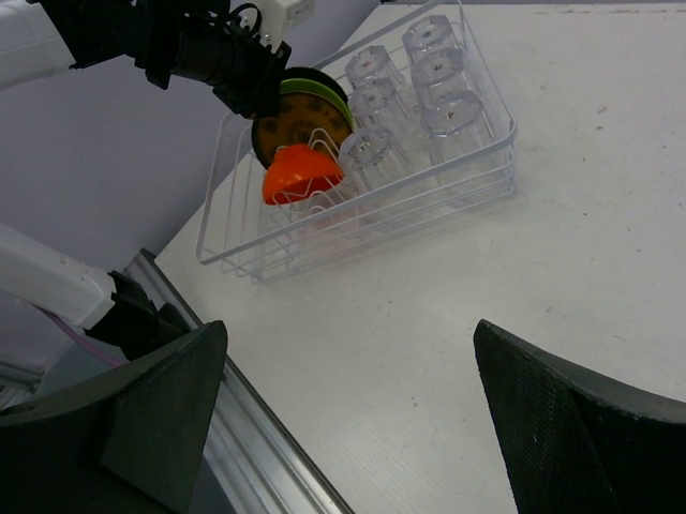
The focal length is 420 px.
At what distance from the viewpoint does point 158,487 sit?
0.313 ft

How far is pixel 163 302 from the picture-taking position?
70.1cm

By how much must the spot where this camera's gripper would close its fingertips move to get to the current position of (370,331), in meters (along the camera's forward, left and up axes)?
(0.338, -0.023, -0.060)

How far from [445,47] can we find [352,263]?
11.37 inches

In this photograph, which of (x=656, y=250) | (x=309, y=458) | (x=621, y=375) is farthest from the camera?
(x=309, y=458)

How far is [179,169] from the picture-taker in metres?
0.801

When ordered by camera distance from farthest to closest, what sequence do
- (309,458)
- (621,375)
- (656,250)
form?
(309,458) → (656,250) → (621,375)

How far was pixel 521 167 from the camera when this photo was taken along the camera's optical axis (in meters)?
0.499

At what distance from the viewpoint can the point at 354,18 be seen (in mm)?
893

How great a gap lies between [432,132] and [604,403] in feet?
1.329

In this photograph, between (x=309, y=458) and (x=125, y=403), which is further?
(x=309, y=458)

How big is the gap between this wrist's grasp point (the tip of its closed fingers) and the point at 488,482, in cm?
29.3

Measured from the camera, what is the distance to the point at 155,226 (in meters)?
0.819

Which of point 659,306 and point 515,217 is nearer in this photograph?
point 659,306

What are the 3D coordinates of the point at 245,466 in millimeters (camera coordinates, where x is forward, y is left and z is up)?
(472, 119, -229)

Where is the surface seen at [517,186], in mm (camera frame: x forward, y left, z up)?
(489, -193, 89)

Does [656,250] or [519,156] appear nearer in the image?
[656,250]

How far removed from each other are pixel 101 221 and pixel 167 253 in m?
0.127

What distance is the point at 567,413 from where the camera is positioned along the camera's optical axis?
8.4cm

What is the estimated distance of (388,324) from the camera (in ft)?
1.573

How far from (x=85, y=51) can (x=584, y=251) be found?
1.615 ft

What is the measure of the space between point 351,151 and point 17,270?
0.370 metres

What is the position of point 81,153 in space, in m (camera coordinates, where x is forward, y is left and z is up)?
(0.689, 0.445, 0.182)

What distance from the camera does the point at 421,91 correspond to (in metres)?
0.497

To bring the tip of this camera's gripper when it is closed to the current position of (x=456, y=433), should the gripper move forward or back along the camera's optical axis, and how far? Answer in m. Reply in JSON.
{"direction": "forward", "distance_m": 0.239}

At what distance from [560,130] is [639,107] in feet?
0.265

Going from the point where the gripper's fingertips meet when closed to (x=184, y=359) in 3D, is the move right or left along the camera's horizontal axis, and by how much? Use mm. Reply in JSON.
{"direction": "left", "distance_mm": 43}
